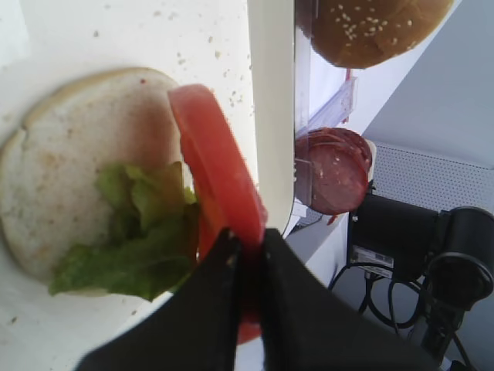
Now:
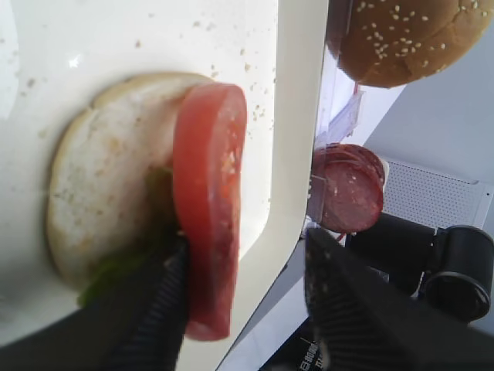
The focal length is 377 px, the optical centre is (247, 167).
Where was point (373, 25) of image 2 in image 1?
[340, 6]
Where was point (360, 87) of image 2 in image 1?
[352, 73]
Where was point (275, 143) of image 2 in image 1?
[258, 128]
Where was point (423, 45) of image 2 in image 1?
[389, 23]
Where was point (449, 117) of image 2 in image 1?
[463, 102]
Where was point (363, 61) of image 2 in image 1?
[335, 43]
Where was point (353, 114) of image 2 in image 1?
[347, 100]
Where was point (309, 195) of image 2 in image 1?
[295, 179]
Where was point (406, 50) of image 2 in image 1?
[374, 29]
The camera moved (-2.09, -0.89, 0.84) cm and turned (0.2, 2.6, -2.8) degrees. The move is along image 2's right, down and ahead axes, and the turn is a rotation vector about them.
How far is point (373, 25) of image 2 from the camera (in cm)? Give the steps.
Same point in image 1: (340, 6)
Lens distortion: small
Without the rotation = (340, 6) rotated by (-0.2, -2.6, 2.8) degrees = (330, 13)
Disparity in x = 330 - 373 = -43 px
Pixels from centre = 330 - 247 = 83 px
Depth = (focal length × move right - pixels from centre × move ahead) / disparity = (377 × (-2.09) - 83 × 0.84) / (-43) = (-787.93 - 69.72) / (-43) = -857.65 / (-43) = 19.9 cm
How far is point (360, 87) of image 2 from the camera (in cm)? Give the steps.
Same point in image 1: (352, 73)
Lens distortion: small
Without the rotation = (352, 73) rotated by (-0.2, -2.6, 2.8) degrees = (338, 80)
Disparity in x = 338 - 360 = -22 px
Pixels from centre = 338 - 247 = 91 px
Depth = (focal length × move right - pixels from centre × move ahead) / disparity = (377 × (-2.09) - 91 × 0.84) / (-22) = (-787.93 - 76.44) / (-22) = -864.37 / (-22) = 39.3 cm
